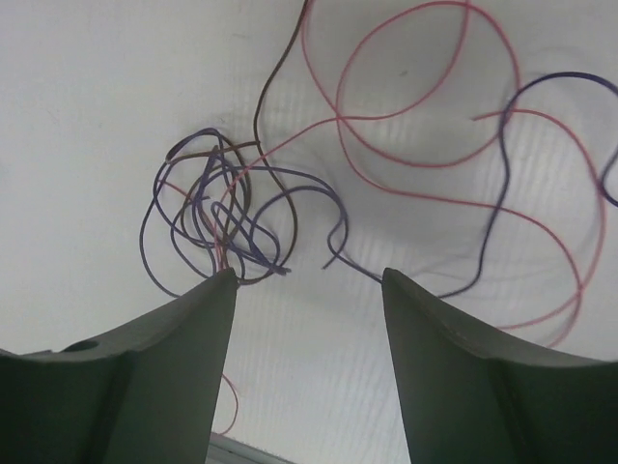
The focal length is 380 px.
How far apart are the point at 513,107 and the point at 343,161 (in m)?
0.083

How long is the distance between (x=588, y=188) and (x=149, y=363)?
0.193 meters

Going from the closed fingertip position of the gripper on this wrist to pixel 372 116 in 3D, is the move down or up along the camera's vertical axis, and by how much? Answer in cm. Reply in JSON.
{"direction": "up", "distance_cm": 7.8}

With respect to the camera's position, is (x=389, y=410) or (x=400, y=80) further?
(x=389, y=410)

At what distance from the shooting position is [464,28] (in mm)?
167

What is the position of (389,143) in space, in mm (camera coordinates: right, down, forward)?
(40, -47, 190)

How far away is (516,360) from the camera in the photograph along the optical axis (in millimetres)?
61

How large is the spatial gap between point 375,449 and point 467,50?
240mm

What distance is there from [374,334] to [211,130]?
152 mm

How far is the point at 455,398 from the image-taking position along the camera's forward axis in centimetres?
7.4

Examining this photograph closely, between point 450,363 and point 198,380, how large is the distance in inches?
2.50

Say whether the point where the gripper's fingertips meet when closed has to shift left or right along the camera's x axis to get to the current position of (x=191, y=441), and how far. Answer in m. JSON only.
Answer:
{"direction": "left", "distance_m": 0.029}

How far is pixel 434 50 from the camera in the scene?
0.173m

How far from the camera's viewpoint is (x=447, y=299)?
0.204 m

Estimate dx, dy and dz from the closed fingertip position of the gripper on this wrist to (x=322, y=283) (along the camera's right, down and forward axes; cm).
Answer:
(0.8, 1.0, 7.4)

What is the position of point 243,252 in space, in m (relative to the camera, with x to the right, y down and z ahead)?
(-0.041, 0.010, 0.232)

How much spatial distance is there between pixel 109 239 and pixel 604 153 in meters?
0.289

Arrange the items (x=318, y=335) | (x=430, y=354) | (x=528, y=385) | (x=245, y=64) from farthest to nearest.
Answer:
(x=318, y=335) > (x=245, y=64) > (x=430, y=354) > (x=528, y=385)

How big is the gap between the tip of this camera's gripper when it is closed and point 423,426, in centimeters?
6.9

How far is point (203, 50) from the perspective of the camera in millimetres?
203

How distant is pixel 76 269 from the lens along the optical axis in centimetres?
27.8

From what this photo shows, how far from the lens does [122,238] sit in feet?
0.843

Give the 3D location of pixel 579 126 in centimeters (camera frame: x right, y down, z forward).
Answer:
(11.9, -4.9, 16.5)

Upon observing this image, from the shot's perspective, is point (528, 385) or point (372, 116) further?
point (372, 116)

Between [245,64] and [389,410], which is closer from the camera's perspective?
[245,64]

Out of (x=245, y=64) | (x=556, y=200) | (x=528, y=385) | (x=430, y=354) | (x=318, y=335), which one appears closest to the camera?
(x=528, y=385)

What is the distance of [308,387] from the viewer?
0.813 feet
